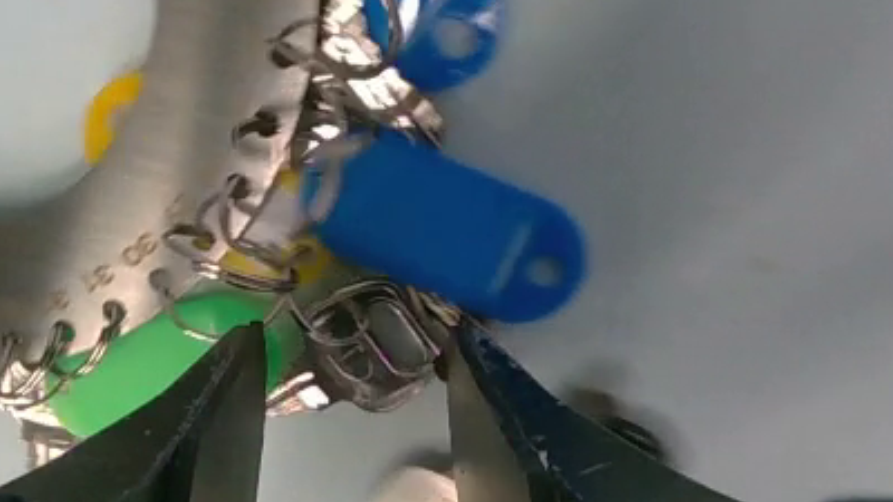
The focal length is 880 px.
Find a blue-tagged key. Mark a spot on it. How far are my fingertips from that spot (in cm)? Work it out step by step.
Where the fingertips would meet: pixel (355, 342), depth ≈ 14.9 cm
Blue-tagged key: pixel (420, 217), depth ≈ 14.5 cm
Ahead = object depth - fingertip depth = 14.5 - 14.9 = -0.4 cm
Right of the fingertips ≈ 1.1 cm
Down from the fingertips ≈ -2.1 cm
Distance = √(ahead² + right² + down²) = √((-0.4)² + 1.1² + (-2.1)²) = 2.4 cm
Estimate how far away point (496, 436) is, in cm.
9.5
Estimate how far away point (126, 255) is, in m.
0.16
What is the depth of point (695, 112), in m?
0.14
